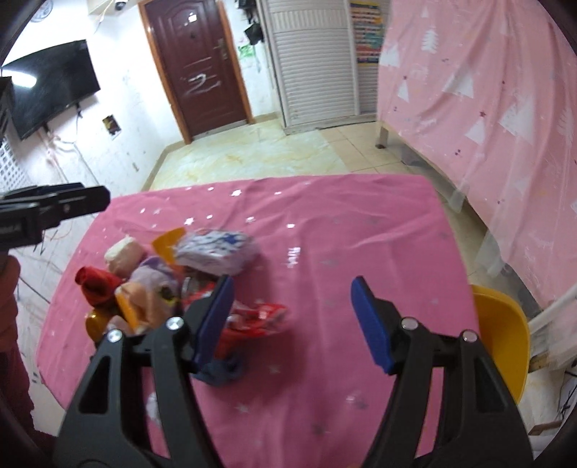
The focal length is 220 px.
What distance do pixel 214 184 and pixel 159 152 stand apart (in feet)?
8.44

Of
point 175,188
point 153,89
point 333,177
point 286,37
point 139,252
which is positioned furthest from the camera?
point 153,89

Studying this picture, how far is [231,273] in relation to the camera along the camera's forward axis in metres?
0.17

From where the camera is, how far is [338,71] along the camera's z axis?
1643 millimetres

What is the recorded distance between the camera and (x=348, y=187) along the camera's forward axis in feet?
0.83

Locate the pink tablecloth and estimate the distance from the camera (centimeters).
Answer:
(324, 223), 22.2 centimeters

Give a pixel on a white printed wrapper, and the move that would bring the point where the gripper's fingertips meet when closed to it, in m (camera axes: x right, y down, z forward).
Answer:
(216,250), offset (-0.061, -0.018, 0.037)

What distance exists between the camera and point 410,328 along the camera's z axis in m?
0.07

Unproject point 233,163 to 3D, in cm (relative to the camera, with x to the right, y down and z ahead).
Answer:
(-51.8, -55.4, 184.2)

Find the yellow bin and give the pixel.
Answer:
(505, 331)

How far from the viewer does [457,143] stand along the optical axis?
0.86 m

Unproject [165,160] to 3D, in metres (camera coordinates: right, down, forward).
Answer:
(-1.521, -0.791, 2.255)

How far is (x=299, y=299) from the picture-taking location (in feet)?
0.57

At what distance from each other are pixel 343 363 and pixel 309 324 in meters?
0.04

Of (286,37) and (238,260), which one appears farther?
(286,37)

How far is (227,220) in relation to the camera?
24.8cm

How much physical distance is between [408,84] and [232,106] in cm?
197.0

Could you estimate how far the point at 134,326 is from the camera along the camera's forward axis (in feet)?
0.46

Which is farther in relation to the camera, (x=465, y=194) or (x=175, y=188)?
(x=465, y=194)

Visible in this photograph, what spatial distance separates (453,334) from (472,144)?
1.10 meters
